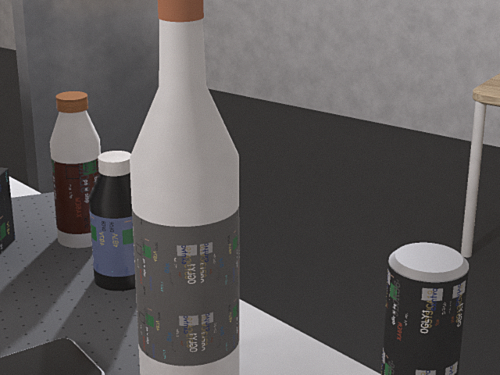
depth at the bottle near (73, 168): 3.0 ft.
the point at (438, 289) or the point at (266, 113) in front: The point at (438, 289).
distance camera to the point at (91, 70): 8.7 ft.
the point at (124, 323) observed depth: 2.7 ft.
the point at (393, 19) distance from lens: 11.3 ft.
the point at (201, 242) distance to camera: 2.1 ft.
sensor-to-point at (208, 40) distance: 13.0 ft.
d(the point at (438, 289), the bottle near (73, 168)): 1.4 ft.
